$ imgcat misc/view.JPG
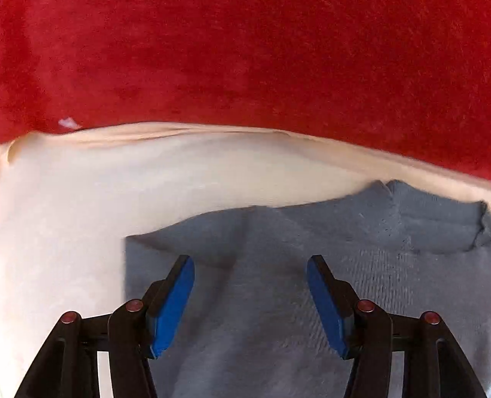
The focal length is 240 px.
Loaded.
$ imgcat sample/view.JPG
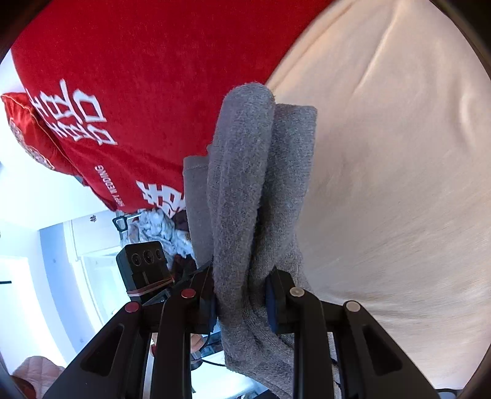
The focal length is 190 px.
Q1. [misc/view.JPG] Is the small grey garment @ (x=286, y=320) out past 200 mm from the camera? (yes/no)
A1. No.

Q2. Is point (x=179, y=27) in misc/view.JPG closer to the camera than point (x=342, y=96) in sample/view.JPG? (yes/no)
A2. Yes.

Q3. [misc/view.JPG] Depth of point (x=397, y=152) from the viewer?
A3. 159 mm.

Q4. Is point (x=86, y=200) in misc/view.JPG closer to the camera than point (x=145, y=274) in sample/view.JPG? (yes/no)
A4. Yes.

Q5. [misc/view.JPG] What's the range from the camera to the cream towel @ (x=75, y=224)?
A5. 162 mm.

